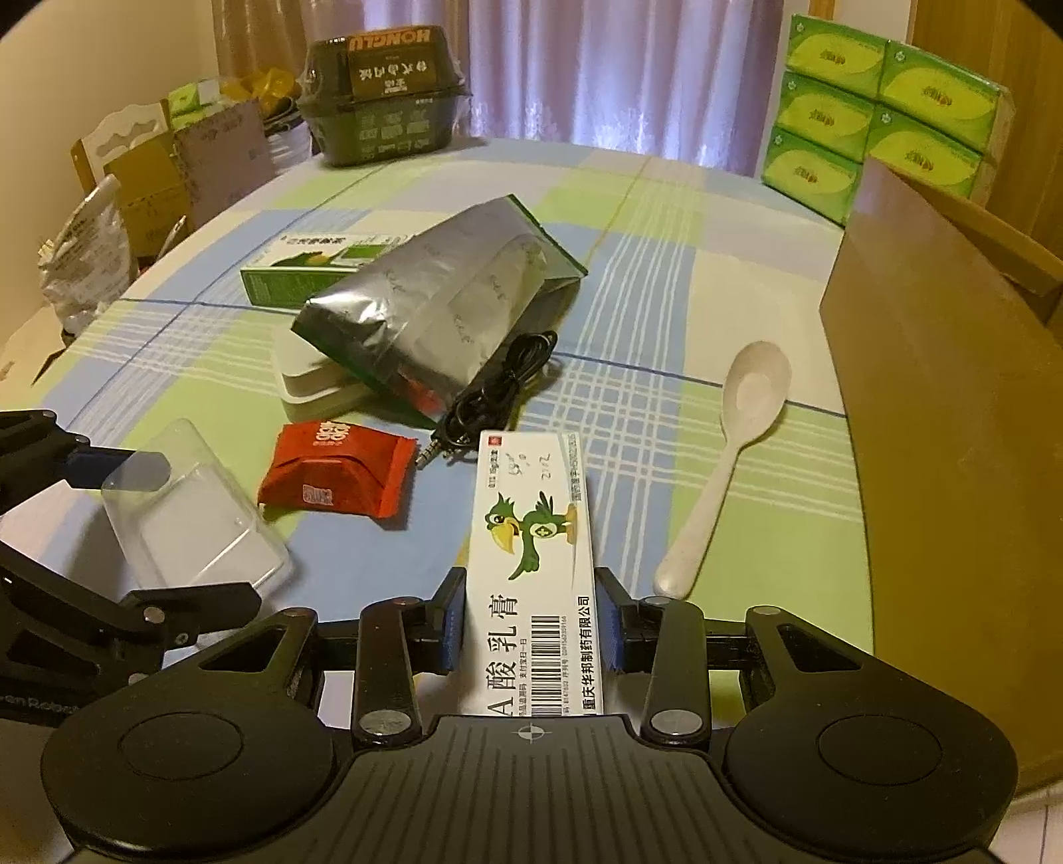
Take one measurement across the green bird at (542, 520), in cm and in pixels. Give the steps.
True size ≈ 2.6 cm
Opposite edges: (495, 541), (575, 507)
Size in pixels = √((575 - 495)² + (541 - 507)²) = 87 px
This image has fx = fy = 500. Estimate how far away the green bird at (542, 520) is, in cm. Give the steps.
Distance from the camera = focal length · true size / size in pixels = 500 · 2.6 / 87 = 14.9 cm
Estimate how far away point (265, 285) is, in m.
0.29
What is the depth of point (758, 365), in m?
0.24
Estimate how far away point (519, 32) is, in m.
0.99
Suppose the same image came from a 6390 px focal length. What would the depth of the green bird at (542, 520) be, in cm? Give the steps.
Distance from the camera = focal length · true size / size in pixels = 6390 · 2.6 / 87 = 191.0 cm
